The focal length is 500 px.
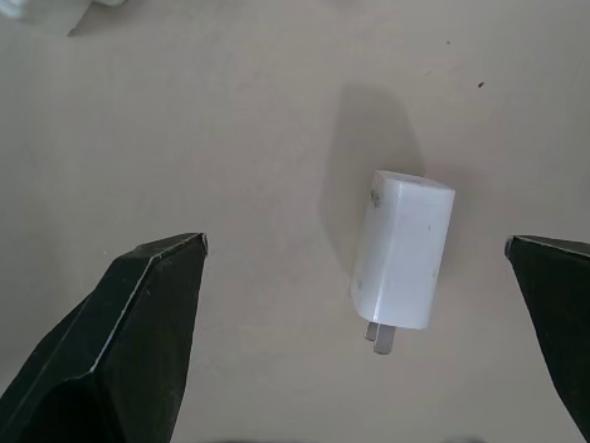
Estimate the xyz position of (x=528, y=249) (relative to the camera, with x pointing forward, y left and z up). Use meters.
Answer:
(0.095, -0.046, -0.006)

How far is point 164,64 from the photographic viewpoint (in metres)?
0.178

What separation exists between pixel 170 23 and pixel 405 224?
0.108 m

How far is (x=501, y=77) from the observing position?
0.606 ft

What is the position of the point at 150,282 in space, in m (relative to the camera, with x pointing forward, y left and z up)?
(0.074, 0.021, -0.009)

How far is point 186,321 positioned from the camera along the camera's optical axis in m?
0.093

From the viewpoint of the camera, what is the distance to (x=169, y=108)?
0.595ft

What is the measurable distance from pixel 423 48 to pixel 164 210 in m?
0.115

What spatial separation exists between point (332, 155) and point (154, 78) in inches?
2.79

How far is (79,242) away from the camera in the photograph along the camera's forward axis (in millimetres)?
190

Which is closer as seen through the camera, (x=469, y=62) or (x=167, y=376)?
(x=167, y=376)

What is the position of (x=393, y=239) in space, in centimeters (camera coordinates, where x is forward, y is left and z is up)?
(16.6, -3.3, -0.6)

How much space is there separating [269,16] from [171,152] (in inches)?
2.41

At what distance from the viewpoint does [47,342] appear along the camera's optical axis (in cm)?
6.5

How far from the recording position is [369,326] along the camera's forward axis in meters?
0.199

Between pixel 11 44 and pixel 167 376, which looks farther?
pixel 11 44

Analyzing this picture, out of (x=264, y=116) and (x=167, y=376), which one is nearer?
(x=167, y=376)

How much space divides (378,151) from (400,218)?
0.117 feet

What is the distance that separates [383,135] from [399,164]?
13 mm

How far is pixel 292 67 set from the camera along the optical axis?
0.181 metres

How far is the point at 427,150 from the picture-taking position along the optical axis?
18.9 cm
